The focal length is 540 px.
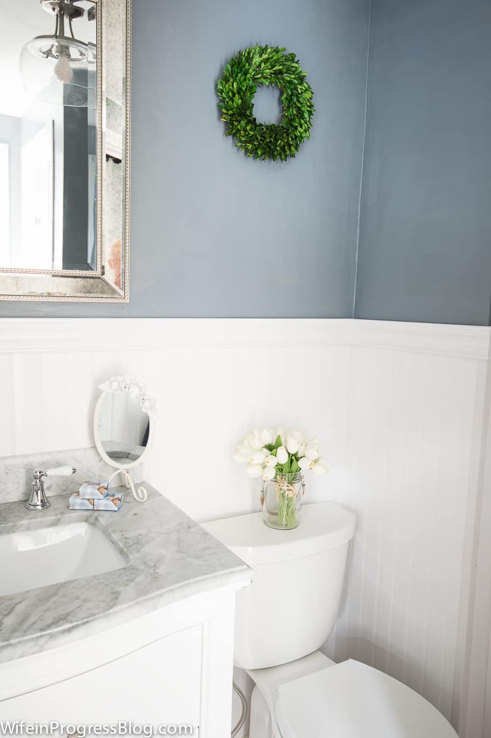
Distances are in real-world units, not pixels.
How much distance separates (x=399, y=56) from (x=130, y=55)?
0.84 meters

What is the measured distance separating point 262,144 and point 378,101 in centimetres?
48

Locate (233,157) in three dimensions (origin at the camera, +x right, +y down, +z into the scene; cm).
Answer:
(-3, -60, 153)

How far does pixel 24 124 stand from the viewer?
1187 millimetres

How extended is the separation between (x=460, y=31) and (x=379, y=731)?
176 centimetres

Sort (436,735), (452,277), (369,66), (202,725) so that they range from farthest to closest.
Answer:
(369,66)
(452,277)
(436,735)
(202,725)

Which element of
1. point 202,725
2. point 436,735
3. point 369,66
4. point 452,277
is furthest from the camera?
point 369,66

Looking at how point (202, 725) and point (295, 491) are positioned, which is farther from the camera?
point (295, 491)

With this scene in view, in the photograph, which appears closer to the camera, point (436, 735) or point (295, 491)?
point (436, 735)

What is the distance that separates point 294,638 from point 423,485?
0.56 metres

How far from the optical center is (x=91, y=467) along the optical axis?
135cm

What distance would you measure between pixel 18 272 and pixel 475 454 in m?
1.21

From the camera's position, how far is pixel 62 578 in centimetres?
113

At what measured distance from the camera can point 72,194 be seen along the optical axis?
49.4 inches

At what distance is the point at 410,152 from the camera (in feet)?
5.29

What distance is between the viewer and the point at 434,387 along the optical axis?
4.99ft

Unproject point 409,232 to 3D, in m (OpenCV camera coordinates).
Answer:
(0.49, -0.41, 1.62)

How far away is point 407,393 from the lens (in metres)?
1.62

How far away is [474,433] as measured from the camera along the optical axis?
1.41 m

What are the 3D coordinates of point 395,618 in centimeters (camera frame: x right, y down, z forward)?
(46, 76, 165)

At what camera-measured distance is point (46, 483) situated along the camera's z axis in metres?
1.29

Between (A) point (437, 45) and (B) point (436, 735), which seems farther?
(A) point (437, 45)

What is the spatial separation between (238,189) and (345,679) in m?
1.35
